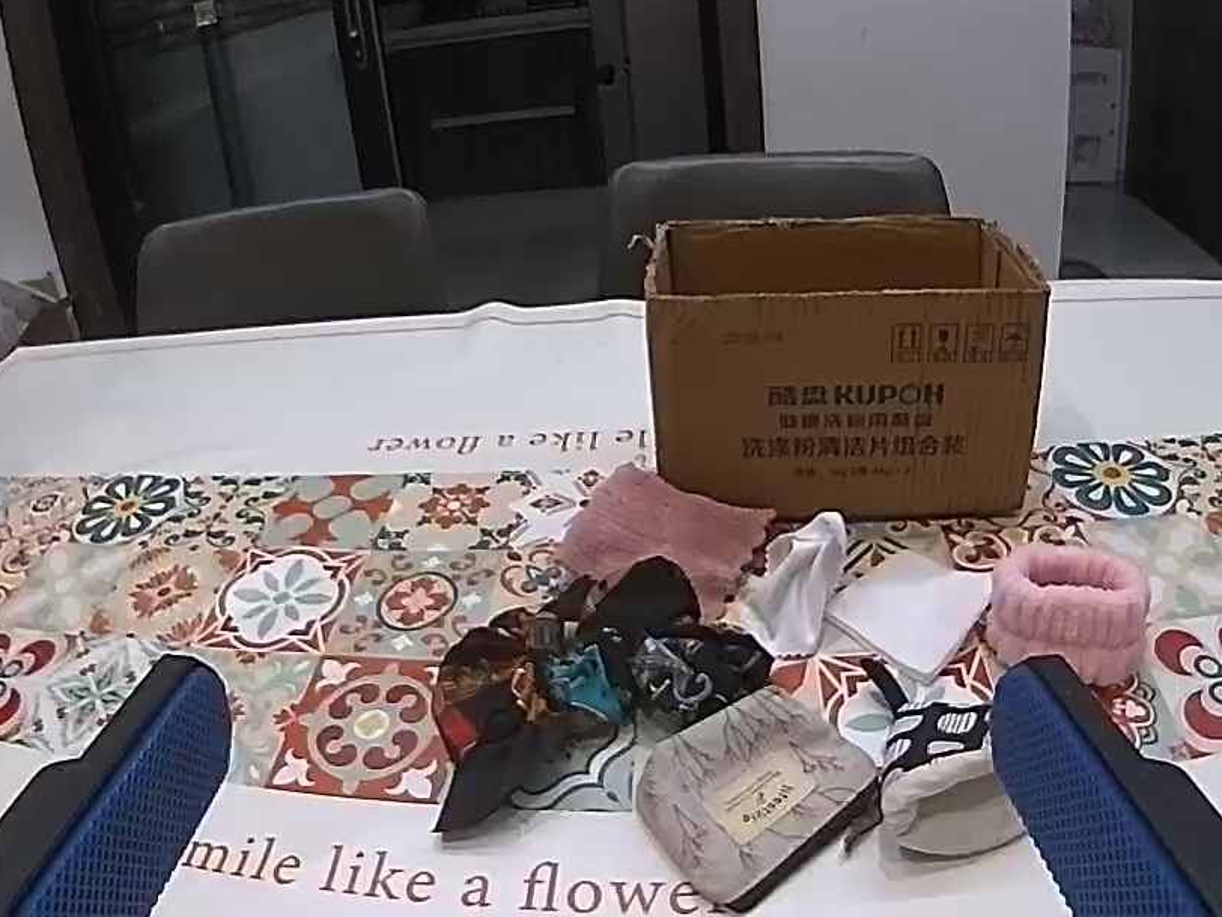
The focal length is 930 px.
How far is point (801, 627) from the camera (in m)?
0.471
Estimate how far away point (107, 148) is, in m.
1.833
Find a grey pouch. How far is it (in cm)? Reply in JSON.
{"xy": [757, 785], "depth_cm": 38.5}
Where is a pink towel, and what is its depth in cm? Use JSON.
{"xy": [632, 520], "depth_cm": 53.6}
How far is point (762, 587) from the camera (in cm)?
48.7
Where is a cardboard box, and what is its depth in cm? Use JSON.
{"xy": [832, 363], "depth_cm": 50.9}
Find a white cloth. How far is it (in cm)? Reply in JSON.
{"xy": [908, 609], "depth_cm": 47.9}
